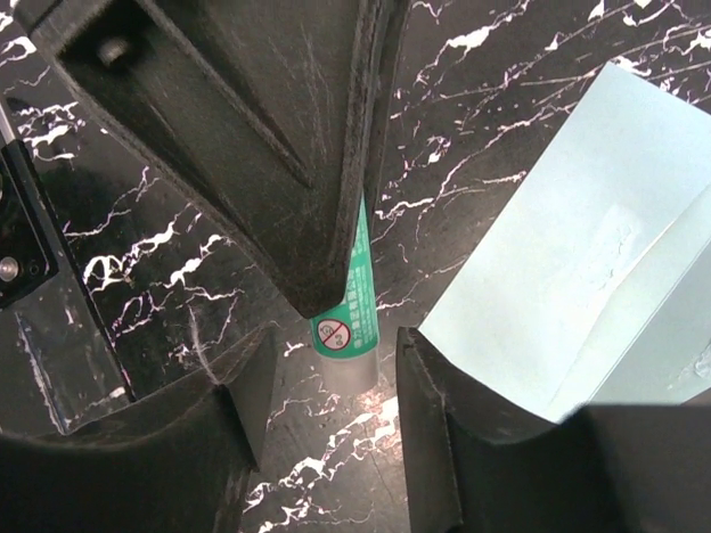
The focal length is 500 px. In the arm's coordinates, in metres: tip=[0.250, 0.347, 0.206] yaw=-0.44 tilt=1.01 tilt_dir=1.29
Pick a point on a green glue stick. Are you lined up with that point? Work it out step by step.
Green glue stick: at (345, 325)
Going straight down, the gripper lands at: (332, 336)
Gap right in the picture ≈ 0.009 m
Gap up in the picture ≈ 0.003 m
Picture right, in the arm's axes = (cos(yaw), sin(yaw)) = (cos(-0.44), sin(-0.44)) = (0.905, -0.426)
Picture up, in the arm's axes = (-sin(yaw), cos(yaw)) = (0.426, 0.905)
Move = gap right × picture right + gap up × picture up = 0.009 × (0.905, -0.426) + 0.003 × (0.426, 0.905) = (0.009, -0.001) m
New position = tip + move = (0.250, 0.347) + (0.009, -0.001) = (0.259, 0.346) m
Distance to move = √(0.009² + (-0.001)²) = 0.009 m
Lined up (within 0.02 m)? 0.009 < 0.02, so yes
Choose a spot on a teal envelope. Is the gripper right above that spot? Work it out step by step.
Teal envelope: at (607, 304)
Going straight down, the gripper lands at: (332, 336)
Gap right in the picture ≈ 0.120 m
Gap up in the picture ≈ 0.018 m
Picture right, in the arm's axes = (cos(yaw), sin(yaw)) = (cos(-0.44), sin(-0.44)) = (0.905, -0.426)
Picture up, in the arm's axes = (-sin(yaw), cos(yaw)) = (0.426, 0.905)
Move = gap right × picture right + gap up × picture up = 0.120 × (0.905, -0.426) + 0.018 × (0.426, 0.905) = (0.116, -0.035) m
New position = tip + move = (0.250, 0.347) + (0.116, -0.035) = (0.366, 0.312) m
Distance to move = √(0.116² + (-0.035)²) = 0.121 m
Lined up (within 0.02 m)? 0.121 ≥ 0.02, so no
